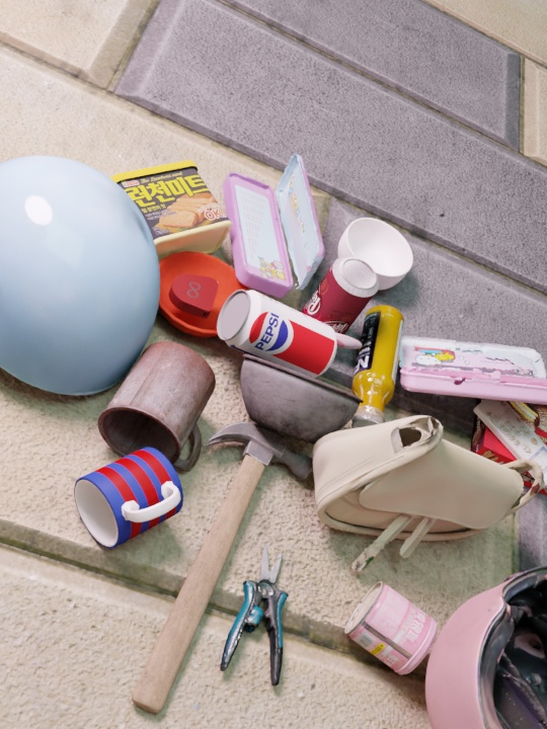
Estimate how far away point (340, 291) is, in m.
1.137
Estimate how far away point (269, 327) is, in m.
1.057
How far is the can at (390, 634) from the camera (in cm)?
97.1
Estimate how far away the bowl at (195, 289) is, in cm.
111.6
